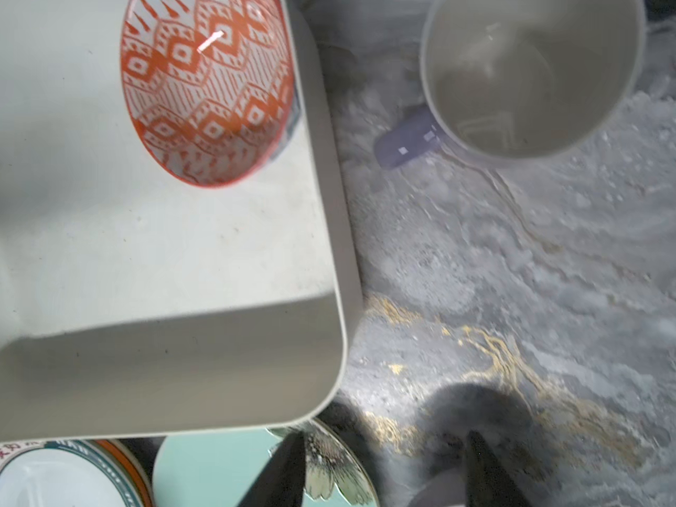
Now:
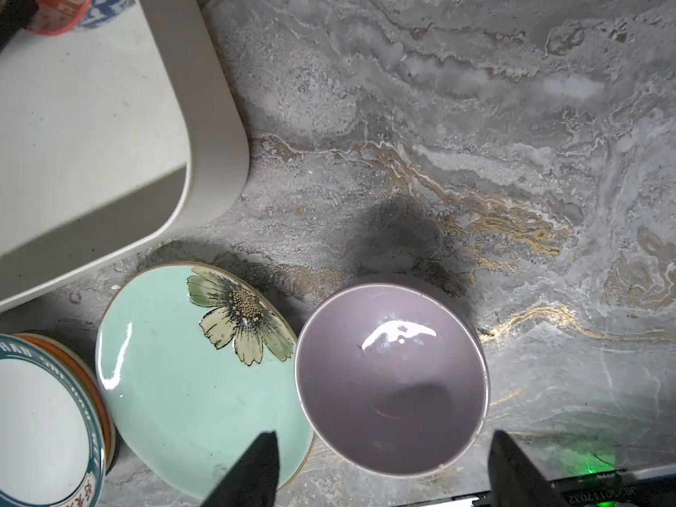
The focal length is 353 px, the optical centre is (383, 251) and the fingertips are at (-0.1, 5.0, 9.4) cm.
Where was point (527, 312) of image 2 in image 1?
out of view
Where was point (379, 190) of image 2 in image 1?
[481, 371]
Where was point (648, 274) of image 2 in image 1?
out of view
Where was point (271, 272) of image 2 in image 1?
[354, 416]
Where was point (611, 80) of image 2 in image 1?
out of view
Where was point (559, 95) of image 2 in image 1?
[671, 335]
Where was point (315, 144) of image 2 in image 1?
[426, 314]
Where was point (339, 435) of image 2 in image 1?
out of view
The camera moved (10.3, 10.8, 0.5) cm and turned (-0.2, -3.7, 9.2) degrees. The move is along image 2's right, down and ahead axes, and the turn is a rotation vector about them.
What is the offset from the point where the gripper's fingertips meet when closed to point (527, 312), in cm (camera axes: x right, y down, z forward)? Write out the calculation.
Same point in image 1: out of view, so can't triangulate
Depth ~ 24.2 cm
Right of the camera ~ 9.9 cm
Down from the camera ~ 3.9 cm
From the fingertips = (right, down, depth) - fingertips = (9.9, 3.9, 24.2) - (-0.1, 5.0, 9.4) = (10.0, -1.1, 14.8) cm
Between the fingers? no
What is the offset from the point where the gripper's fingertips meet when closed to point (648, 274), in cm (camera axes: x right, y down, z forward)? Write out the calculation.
Same point in image 1: out of view, so can't triangulate
Depth ~ 22.2 cm
Right of the camera = (x - centre x) * depth / focal length = (648 - 383) * 22.2 / 353 = 16.7 cm
Down from the camera = (y - centre y) * depth / focal length = (274 - 251) * 22.2 / 353 = 1.4 cm
From the fingertips = (right, down, depth) - fingertips = (16.7, 1.4, 22.2) - (-0.1, 5.0, 9.4) = (16.8, -3.6, 12.8) cm
Between the fingers? no
